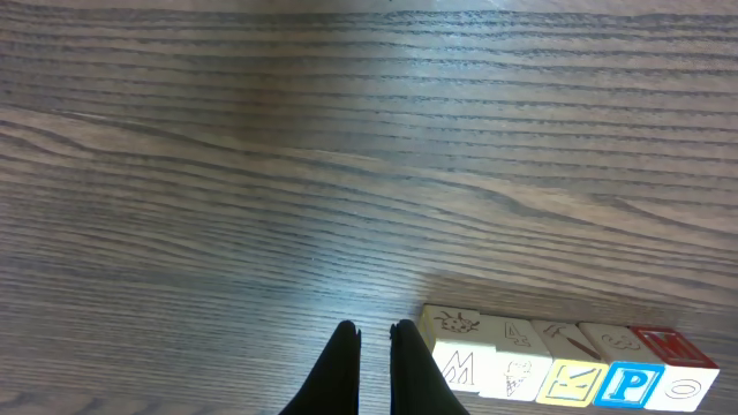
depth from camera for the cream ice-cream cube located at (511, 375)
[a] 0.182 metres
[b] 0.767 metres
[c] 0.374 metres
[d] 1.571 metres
[a]
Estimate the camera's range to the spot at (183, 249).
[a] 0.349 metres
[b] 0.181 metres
[b]
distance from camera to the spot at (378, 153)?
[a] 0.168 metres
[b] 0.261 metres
[a]
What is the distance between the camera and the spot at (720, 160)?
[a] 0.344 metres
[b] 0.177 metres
[b]
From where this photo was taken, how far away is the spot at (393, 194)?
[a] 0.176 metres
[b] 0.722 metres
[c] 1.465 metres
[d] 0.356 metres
[a]
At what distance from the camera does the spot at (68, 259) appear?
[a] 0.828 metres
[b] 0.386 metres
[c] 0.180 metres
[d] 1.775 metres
[c]
